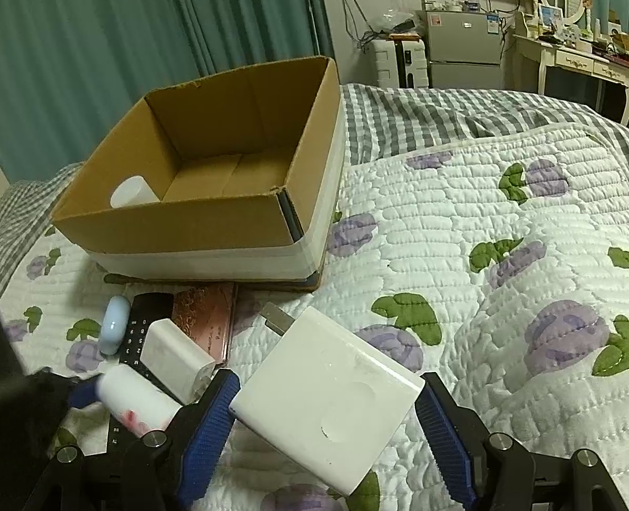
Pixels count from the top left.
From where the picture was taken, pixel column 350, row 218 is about 27 centimeters away.
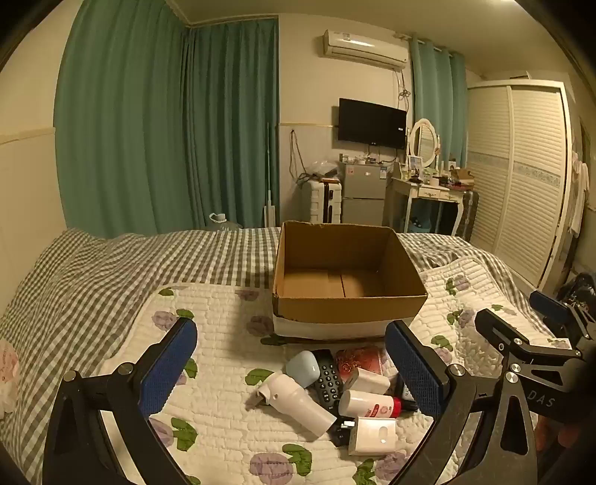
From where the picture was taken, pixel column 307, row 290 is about 41 centimeters away.
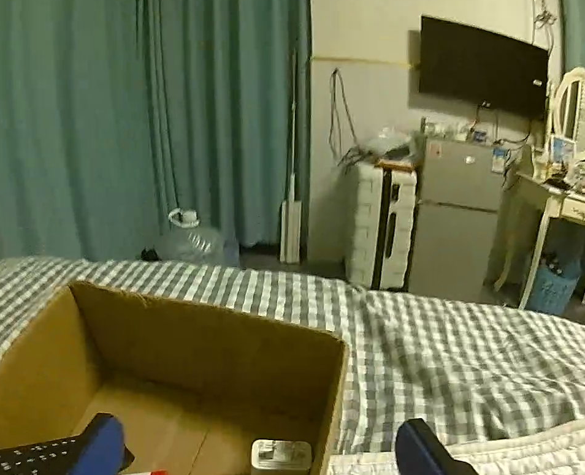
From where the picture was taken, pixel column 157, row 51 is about 182 centimeters away.
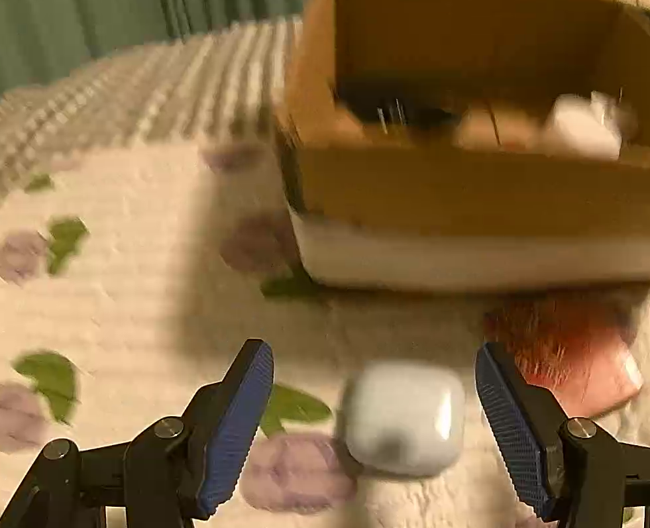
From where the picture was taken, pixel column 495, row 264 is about 15 centimeters away.
